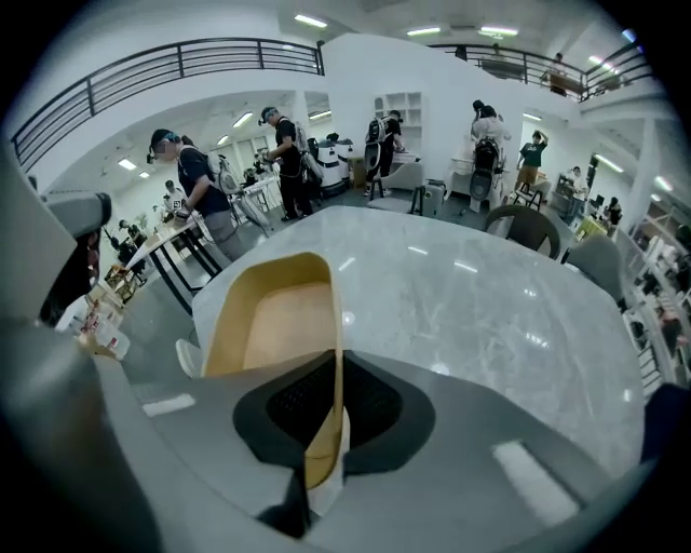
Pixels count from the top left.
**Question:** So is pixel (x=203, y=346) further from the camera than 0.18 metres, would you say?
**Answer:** Yes

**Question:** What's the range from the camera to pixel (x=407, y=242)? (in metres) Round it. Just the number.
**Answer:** 0.39

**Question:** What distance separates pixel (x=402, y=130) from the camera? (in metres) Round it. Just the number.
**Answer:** 2.30

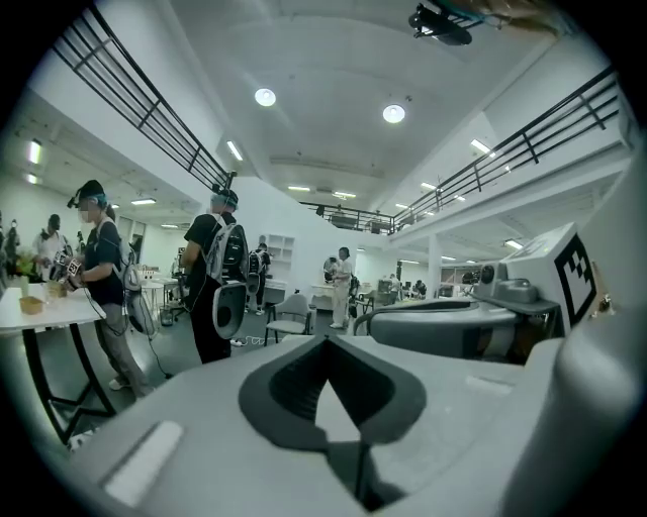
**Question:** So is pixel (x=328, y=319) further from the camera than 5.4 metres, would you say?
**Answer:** No

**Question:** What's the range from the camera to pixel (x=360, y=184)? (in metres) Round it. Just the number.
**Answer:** 6.90

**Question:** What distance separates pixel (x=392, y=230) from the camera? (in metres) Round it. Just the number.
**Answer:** 5.65

